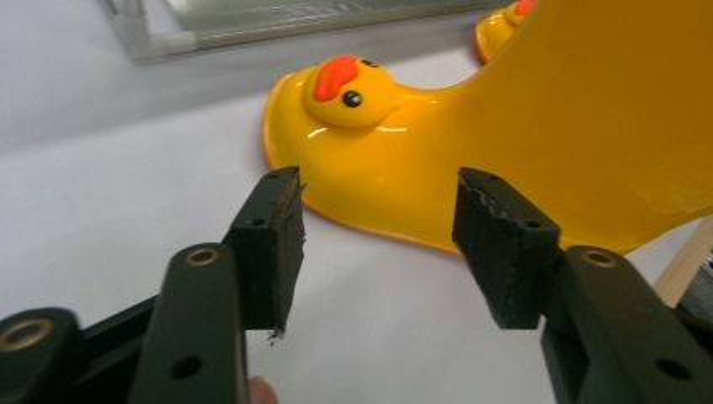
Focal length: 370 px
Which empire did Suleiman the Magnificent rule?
The Ottoman Empire
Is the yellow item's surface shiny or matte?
It's smooth and shiny, with bright glare spots near the duck's head.
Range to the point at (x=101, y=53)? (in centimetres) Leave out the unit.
19.5
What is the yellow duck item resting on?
It's resting on a white surface.
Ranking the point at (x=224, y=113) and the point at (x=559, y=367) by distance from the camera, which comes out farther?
point at (x=224, y=113)
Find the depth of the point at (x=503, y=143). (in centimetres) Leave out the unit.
16.7
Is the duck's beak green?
No, the duck's beak is orange-red.
